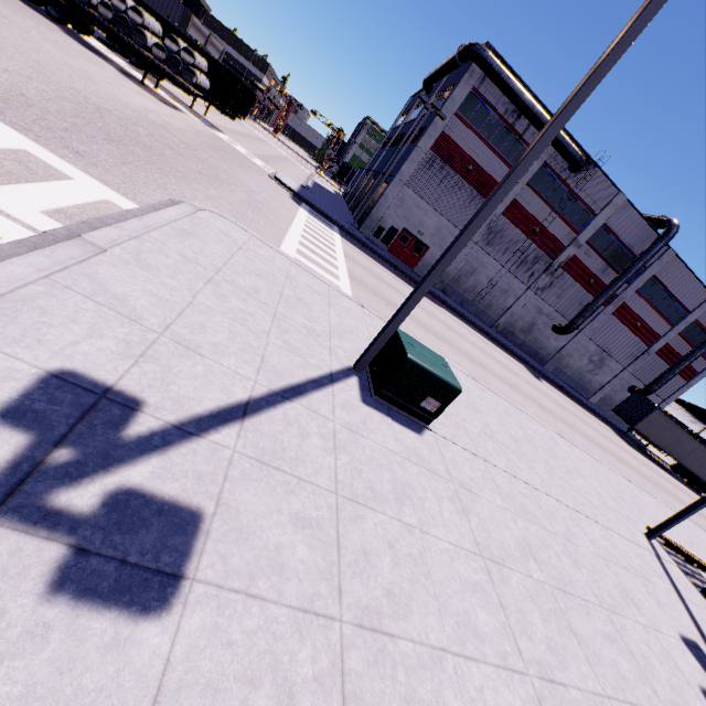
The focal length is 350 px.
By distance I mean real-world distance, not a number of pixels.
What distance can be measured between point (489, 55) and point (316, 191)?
54.1 ft

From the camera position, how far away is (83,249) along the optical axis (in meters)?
4.55

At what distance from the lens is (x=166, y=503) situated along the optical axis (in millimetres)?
2752

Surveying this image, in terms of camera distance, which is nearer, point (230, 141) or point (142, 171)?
point (142, 171)

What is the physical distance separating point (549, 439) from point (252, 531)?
494 inches

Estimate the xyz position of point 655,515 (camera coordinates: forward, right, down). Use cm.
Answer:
(1362, 1169, 628)

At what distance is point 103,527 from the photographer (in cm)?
238

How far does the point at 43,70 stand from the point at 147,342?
12.9m

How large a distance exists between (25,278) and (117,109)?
42.0 feet

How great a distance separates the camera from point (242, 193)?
46.8 feet

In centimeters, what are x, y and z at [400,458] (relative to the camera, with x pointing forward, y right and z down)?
(541, 74, 162)

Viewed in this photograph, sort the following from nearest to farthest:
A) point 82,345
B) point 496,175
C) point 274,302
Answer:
point 82,345 < point 274,302 < point 496,175

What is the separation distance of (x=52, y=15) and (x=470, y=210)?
2822 cm

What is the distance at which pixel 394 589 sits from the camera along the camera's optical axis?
3.45 m

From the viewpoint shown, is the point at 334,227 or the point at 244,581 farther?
the point at 334,227

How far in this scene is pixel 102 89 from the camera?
43.7 ft

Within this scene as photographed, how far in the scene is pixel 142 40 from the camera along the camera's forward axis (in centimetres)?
2014

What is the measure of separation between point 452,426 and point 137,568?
6567 millimetres

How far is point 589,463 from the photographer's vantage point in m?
13.6

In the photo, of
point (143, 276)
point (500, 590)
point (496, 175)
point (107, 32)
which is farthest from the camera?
point (496, 175)

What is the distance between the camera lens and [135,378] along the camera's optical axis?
11.5 ft

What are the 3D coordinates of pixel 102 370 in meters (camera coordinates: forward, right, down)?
(3.34, -2.38, 0.16)

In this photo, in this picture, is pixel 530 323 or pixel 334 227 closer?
pixel 334 227
